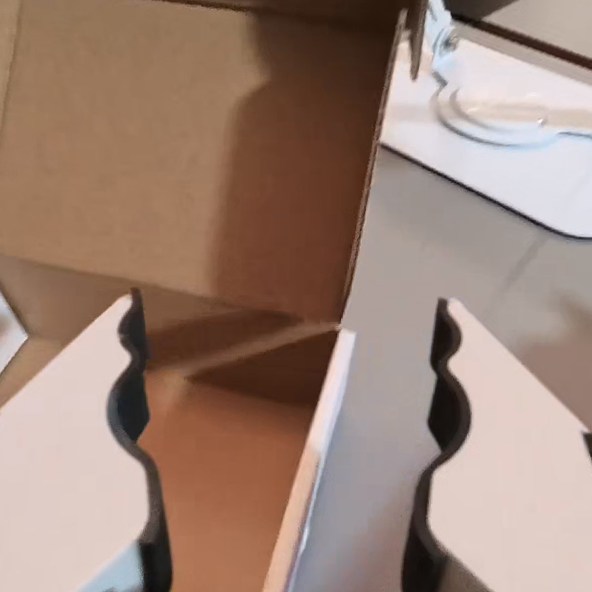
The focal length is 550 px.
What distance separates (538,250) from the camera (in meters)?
0.304

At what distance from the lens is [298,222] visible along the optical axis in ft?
0.600

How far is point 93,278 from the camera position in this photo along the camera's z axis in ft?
0.643

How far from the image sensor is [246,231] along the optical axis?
0.186 meters

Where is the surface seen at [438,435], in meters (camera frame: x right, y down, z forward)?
(0.029, 0.029, 0.108)

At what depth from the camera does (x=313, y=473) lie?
162 mm

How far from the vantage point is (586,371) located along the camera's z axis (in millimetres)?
248

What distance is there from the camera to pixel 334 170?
180 millimetres

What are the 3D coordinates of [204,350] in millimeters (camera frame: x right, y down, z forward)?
(-37, 23, 216)

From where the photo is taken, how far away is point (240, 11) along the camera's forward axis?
7.26 inches

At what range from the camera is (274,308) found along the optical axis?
0.606 feet
